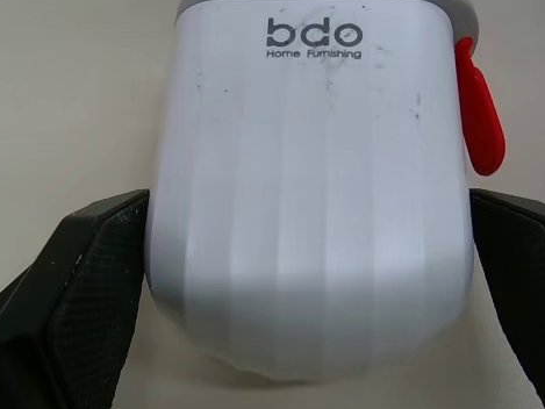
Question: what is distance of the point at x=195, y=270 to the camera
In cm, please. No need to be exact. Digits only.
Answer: 7

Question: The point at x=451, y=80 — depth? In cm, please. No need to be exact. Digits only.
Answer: 9

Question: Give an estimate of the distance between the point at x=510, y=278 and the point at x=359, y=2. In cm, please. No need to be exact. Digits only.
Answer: 6

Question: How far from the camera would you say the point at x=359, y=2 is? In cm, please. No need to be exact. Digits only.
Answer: 9

